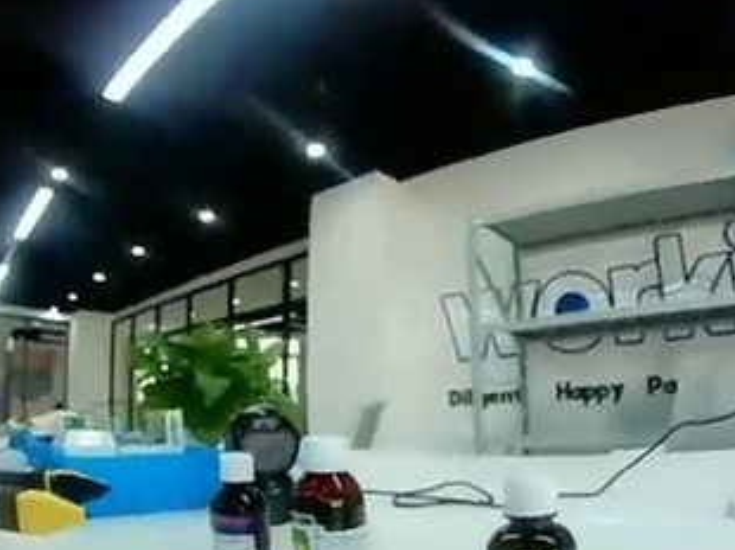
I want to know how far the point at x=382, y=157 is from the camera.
3688 millimetres

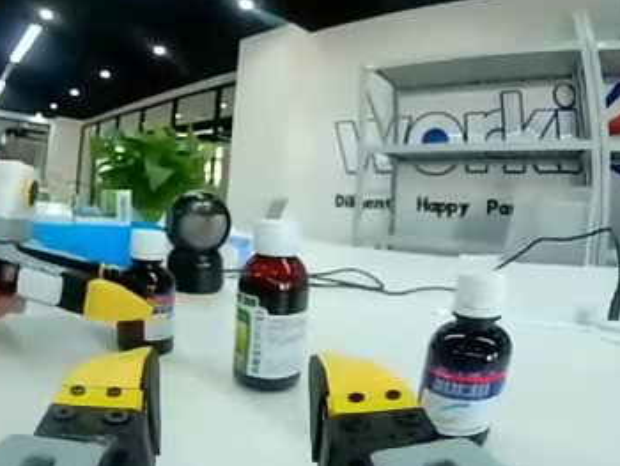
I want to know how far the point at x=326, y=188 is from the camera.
3148 millimetres

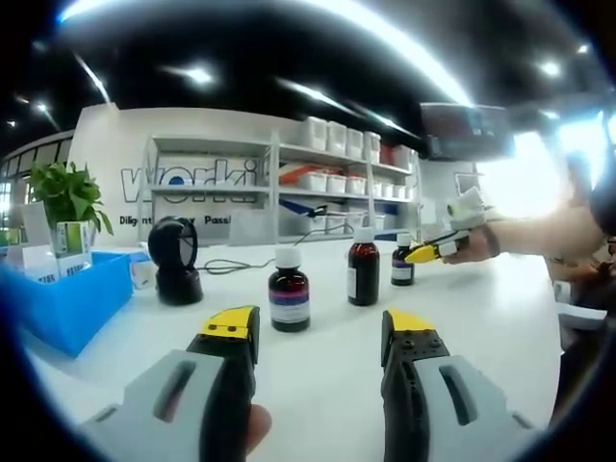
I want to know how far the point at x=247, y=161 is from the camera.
2364 millimetres

